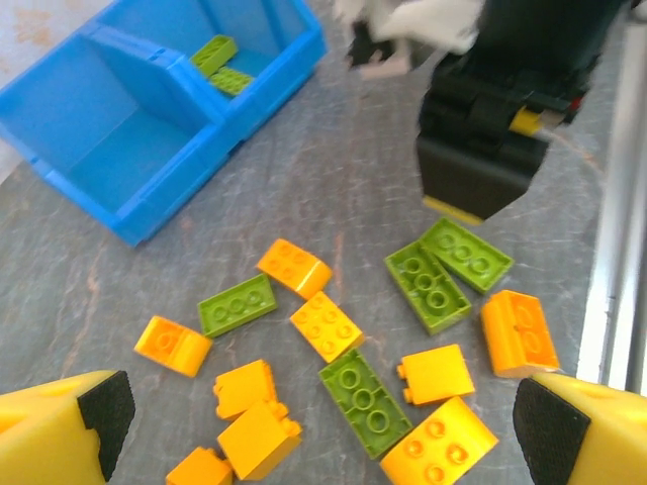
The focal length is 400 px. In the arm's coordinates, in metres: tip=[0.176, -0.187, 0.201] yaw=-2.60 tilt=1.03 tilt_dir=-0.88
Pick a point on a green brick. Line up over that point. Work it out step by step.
Green brick: pixel (366, 388)
Spot straight below the gripper: (393, 448)
Offset right in the image ≈ -0.018 m
Offset up in the image ≈ 0.039 m
Image right, in the arm's axes = (cos(yaw), sin(yaw)) = (cos(-2.60), sin(-2.60)) = (-0.857, -0.516)
Image up, in the arm's axes = (-sin(yaw), cos(yaw)) = (0.516, -0.857)
Move = offset right · image right + offset up · image up = -0.018 · (-0.857, -0.516) + 0.039 · (0.516, -0.857) = (0.036, -0.024) m
Goal = tip + move = (0.176, -0.187) + (0.036, -0.024) = (0.212, -0.211) m
Distance to move = √(0.036² + (-0.024)²) = 0.043 m
Lined up before the move (within 0.02 m)? 0.043 ≥ 0.02, so no
